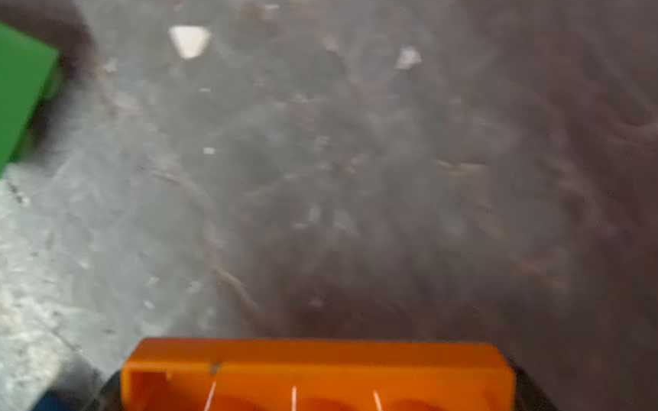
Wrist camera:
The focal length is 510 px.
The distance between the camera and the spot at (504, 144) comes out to 14.7 centimetres.
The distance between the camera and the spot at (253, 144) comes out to 13.6 centimetres.
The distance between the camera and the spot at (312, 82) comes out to 13.6 centimetres.
